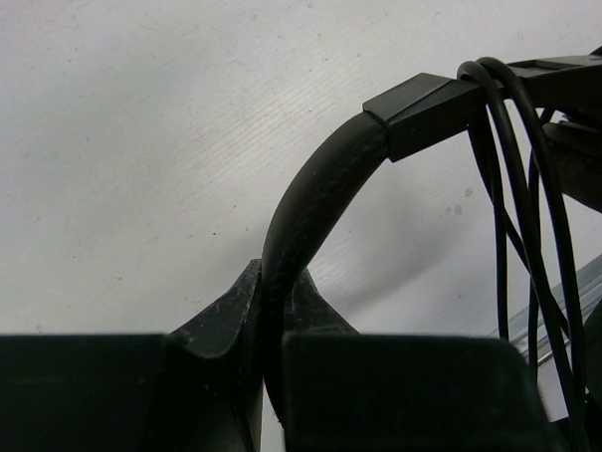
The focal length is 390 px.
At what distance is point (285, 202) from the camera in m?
0.108

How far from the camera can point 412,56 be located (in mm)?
284

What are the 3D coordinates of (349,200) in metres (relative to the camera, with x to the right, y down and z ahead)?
(0.012, -0.007, 0.101)

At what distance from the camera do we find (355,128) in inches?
3.84

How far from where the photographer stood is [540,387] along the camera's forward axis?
31.9 centimetres

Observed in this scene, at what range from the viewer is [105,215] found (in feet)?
0.884

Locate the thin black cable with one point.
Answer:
(501, 243)

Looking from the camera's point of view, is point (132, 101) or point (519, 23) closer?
point (132, 101)

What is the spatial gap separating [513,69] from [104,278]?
0.271 m

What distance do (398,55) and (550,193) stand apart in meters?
0.211

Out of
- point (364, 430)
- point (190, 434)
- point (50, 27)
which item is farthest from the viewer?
point (50, 27)

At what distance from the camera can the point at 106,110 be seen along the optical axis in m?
0.263

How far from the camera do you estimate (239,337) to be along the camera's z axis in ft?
0.255

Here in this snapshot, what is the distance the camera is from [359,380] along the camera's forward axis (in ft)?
0.105

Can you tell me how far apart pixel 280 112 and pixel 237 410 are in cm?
23.9

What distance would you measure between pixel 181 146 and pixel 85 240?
0.094 meters

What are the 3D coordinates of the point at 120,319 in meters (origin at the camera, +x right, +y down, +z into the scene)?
(-0.130, 0.067, 0.277)

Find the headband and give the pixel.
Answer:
[316,188]

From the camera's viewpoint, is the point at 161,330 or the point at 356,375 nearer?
the point at 356,375
